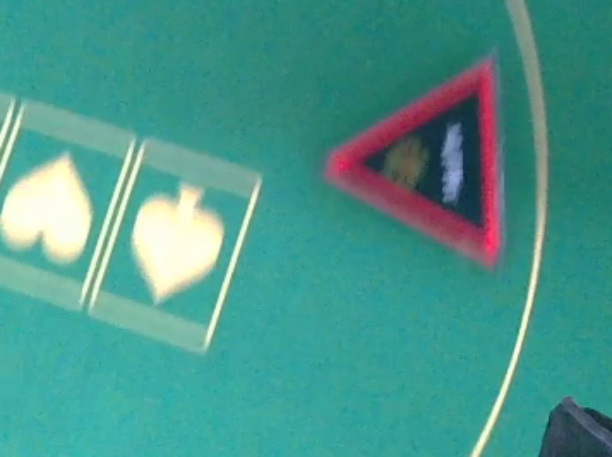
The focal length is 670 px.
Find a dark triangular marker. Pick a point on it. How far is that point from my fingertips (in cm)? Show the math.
Where the fingertips would meet: at (252, 450), depth ~ 9.6 cm
Dark triangular marker: at (427, 165), depth ~ 21.4 cm
Forward = object depth - fingertip depth = 21.4 - 9.6 = 11.8 cm
Right of the fingertips ~ 5.6 cm
Down from the fingertips ~ -5.0 cm
Distance = sqrt(forward**2 + right**2 + down**2) = sqrt(11.8**2 + 5.6**2 + (-5.0)**2) = 14.0 cm
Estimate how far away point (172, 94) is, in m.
0.229
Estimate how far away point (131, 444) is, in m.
0.223
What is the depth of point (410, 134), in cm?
21.6
